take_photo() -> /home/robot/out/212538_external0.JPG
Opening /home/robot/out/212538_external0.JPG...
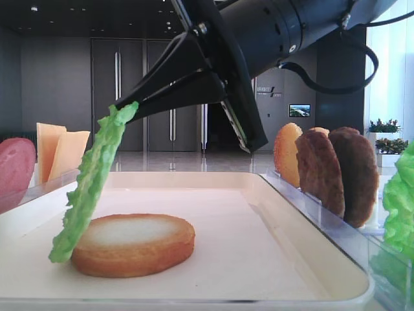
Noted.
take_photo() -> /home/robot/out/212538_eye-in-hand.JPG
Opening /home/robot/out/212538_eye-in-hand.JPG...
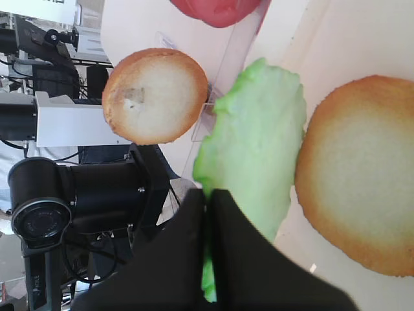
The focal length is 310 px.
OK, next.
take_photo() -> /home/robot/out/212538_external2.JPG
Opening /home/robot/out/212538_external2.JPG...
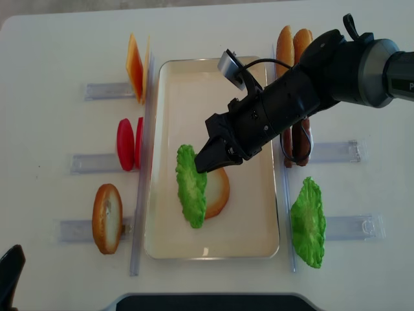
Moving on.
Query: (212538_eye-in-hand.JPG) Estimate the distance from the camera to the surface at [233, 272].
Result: ~2.6 inches
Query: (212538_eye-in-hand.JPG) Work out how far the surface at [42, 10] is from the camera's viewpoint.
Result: ~89.7 inches
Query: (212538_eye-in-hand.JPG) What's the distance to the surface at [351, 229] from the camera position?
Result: ~6.8 inches
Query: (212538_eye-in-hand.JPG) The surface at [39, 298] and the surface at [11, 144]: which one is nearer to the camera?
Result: the surface at [39, 298]
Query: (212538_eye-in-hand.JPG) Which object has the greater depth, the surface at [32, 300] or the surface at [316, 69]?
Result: the surface at [32, 300]
